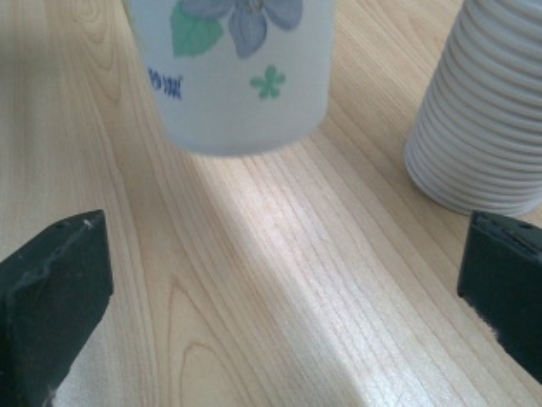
Estimate the distance from the camera to pixel x=322, y=340.
157 millimeters
Give me the range from the camera to pixel x=535, y=132.
145 millimeters
Distance of pixel x=225, y=172 relative to pixel x=534, y=132?
139 millimeters
Find the distance between pixel x=284, y=172 and the camera.
209 millimeters
